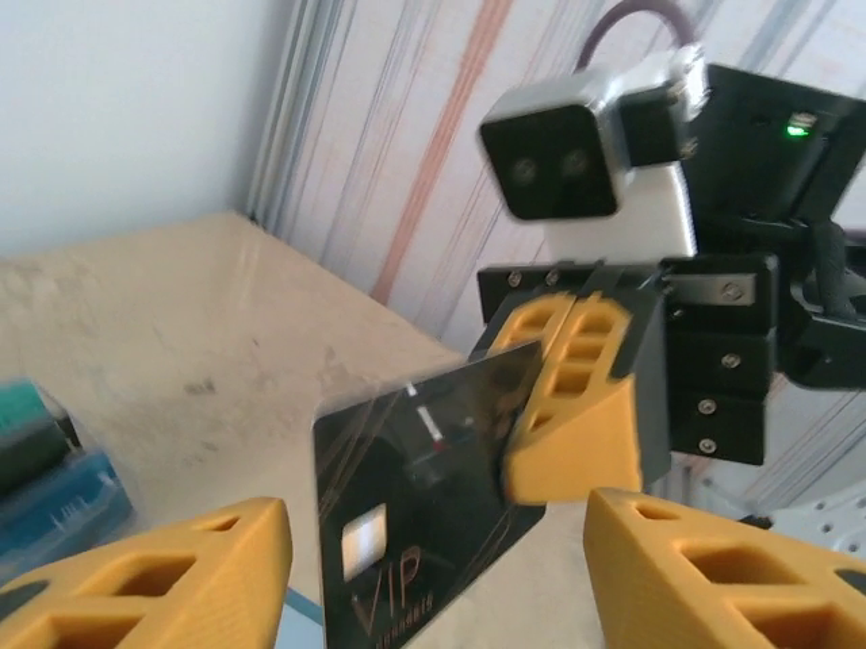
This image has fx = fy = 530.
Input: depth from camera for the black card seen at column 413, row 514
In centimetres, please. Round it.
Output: 11 cm
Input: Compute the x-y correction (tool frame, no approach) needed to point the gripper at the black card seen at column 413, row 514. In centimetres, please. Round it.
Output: 0 cm to the left, 1 cm down
